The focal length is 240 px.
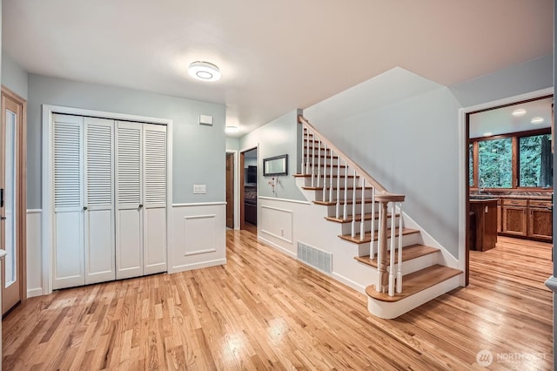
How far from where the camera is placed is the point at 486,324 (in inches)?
78.8

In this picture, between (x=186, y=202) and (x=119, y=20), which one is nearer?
(x=119, y=20)

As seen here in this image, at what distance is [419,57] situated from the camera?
2188 millimetres

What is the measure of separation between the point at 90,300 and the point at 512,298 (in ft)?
14.0

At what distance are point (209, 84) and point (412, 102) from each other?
2.68 m

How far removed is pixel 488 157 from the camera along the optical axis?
5.54 m

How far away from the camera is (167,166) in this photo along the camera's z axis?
3.20m

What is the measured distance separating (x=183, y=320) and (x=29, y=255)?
72.5 inches

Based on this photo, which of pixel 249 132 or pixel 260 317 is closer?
pixel 260 317

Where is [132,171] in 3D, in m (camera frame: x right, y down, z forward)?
(-1.82, -0.18, 3.01)

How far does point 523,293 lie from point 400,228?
165cm

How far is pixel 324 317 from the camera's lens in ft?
7.00

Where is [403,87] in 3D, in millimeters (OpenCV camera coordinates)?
(1635, -1281, 3152)

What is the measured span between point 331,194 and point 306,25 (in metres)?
2.02

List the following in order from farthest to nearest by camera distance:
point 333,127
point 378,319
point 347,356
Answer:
1. point 333,127
2. point 378,319
3. point 347,356

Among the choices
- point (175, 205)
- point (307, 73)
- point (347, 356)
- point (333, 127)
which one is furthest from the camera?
point (333, 127)

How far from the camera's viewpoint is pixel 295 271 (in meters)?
3.27

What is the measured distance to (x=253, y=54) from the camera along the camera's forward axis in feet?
7.20

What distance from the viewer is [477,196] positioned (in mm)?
4648

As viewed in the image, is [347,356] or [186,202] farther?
[186,202]

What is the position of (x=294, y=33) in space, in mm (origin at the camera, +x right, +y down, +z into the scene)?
(126, -1187, 1883)

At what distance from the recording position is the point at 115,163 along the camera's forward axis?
2.91m

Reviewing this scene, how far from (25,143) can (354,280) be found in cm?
375
